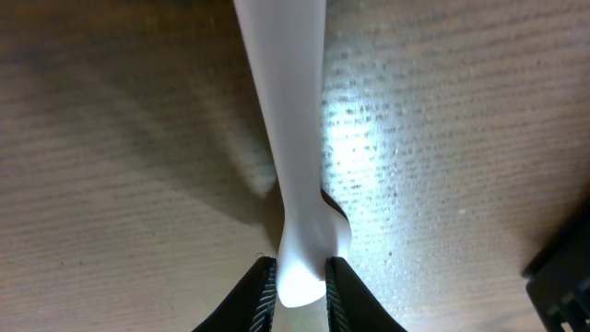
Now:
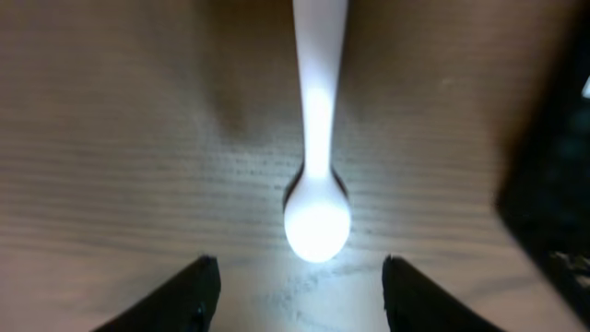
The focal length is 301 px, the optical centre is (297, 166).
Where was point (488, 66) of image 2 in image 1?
[515, 191]
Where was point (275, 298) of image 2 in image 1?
out of view
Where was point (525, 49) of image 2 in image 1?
[565, 167]
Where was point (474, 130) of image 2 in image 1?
[498, 235]
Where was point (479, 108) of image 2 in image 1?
[505, 220]
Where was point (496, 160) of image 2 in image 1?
[525, 248]
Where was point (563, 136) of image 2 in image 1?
out of view
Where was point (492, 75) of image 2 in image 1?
[521, 195]
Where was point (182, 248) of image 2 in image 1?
out of view
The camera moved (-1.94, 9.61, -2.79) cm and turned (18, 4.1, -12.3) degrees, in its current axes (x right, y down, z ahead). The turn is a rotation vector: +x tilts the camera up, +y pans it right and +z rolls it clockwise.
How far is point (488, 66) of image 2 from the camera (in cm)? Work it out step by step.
Match in image 1: (515, 191)
Lens distortion: small
Without the rotation = (515, 191) rotated by (-18, -4.1, 12.3) degrees = (483, 336)
Parallax in y = 336 − 66 = 270 px
Pixels from centre = 336 − 166 = 170 px
Depth = (focal length × move down − pixels from centre × move ahead) ÷ parallax = (301 × 9.61 − 170 × (-2.79)) ÷ 270 = (2892.61 − (-474.3)) ÷ 270 = 3366.91 ÷ 270 = 12.5 cm
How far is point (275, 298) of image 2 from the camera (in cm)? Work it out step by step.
Match in image 1: out of view, so can't triangulate
Depth ≈ 17.6 cm
